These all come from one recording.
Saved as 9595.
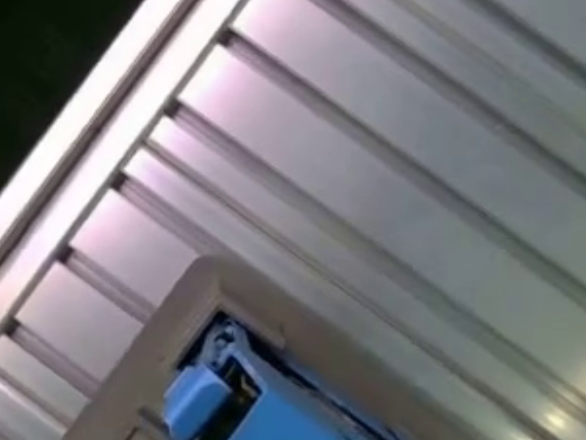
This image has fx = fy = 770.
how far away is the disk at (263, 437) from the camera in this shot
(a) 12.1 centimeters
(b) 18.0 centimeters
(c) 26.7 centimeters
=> (b)
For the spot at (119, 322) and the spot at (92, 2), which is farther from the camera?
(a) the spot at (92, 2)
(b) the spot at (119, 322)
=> (a)
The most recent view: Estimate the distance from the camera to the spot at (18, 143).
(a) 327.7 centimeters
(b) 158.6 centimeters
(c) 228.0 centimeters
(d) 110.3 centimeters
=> (d)
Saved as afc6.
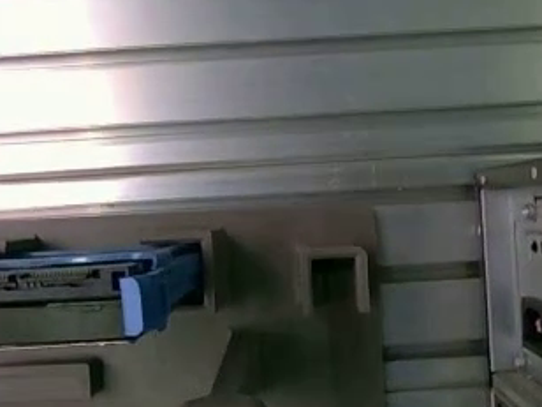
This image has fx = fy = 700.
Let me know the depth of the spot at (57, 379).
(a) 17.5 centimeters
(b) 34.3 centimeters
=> (b)
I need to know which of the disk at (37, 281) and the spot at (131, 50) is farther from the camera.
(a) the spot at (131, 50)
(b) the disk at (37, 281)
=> (a)
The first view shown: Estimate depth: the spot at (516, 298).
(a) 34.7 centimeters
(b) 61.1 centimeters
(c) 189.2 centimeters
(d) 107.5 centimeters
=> (a)
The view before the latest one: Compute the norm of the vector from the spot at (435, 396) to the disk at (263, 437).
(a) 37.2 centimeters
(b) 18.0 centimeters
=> (b)
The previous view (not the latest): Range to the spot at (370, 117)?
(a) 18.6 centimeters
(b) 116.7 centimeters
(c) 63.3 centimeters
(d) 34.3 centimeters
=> (d)
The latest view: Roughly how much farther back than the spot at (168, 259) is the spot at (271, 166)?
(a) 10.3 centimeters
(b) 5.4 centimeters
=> (a)
